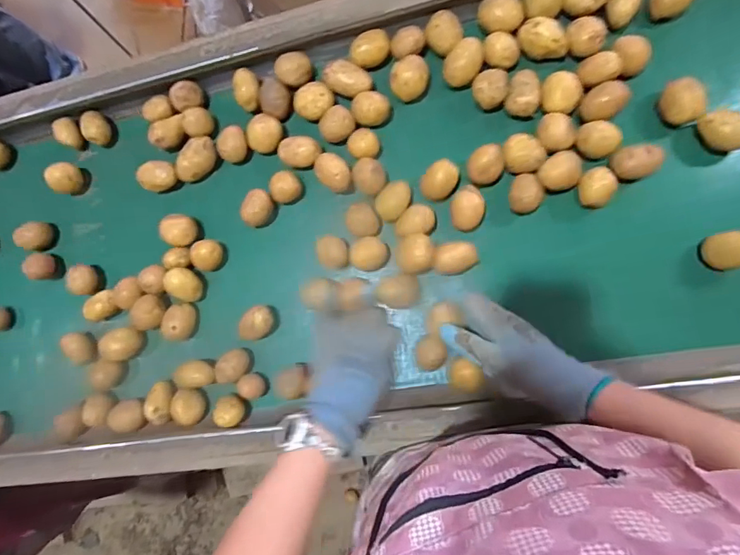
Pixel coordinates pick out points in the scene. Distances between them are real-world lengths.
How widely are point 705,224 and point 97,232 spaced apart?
32.58 inches

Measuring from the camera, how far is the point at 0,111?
68.1 centimetres

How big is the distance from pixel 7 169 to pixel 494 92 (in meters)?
0.777

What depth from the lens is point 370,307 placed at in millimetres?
572

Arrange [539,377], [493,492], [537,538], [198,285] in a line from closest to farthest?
[537,538], [493,492], [539,377], [198,285]

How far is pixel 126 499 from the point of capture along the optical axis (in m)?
1.839

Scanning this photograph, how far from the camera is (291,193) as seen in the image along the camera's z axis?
2.036 feet

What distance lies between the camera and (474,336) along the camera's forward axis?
1.598 ft

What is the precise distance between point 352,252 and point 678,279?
383 millimetres

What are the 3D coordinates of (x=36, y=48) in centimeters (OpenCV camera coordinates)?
(-117.4, -80.4, 150.0)

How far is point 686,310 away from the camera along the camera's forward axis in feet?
1.846

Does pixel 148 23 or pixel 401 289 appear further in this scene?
pixel 148 23

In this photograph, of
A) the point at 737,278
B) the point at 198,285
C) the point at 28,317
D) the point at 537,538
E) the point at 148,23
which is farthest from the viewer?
the point at 148,23

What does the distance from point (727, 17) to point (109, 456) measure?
3.377ft

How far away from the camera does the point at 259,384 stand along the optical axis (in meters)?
0.625

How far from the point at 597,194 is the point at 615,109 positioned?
10.2 cm

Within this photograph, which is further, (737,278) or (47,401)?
(47,401)

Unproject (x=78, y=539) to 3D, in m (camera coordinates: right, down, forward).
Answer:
(-1.265, 1.134, 1.861)

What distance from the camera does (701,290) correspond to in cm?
55.8

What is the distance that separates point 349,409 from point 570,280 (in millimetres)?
329

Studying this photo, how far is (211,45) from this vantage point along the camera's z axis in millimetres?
620

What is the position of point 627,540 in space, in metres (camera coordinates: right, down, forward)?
(0.129, 0.133, 0.243)

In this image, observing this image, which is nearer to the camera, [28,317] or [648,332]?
[648,332]
